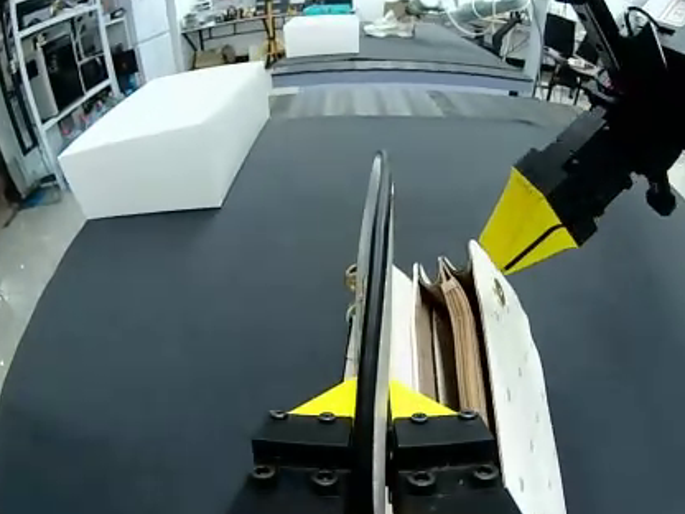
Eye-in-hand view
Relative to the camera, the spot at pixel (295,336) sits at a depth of 14 inches.
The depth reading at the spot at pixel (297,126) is 30 inches.
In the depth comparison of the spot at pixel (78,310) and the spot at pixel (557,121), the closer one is the spot at pixel (78,310).
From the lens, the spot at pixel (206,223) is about 20 inches away.
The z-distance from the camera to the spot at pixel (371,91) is 37 inches.
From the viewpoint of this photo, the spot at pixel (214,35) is 172 inches away.
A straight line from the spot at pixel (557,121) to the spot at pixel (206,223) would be 36 inches long.
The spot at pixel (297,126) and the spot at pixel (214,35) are 203 inches apart.
